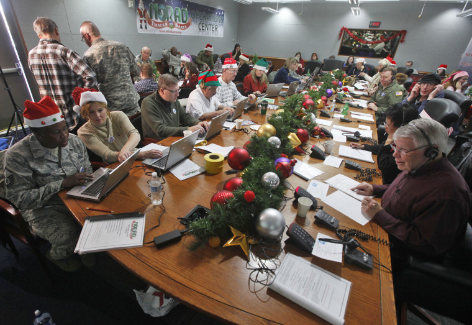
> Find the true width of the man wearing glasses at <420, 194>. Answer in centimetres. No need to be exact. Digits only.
54
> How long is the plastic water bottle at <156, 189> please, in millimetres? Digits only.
165
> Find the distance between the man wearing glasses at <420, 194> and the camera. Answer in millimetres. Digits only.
1249
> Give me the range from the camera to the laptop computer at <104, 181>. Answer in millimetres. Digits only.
1431
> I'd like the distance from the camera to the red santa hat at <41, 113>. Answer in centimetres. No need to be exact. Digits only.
133
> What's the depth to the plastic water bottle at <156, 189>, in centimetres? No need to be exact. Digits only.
127
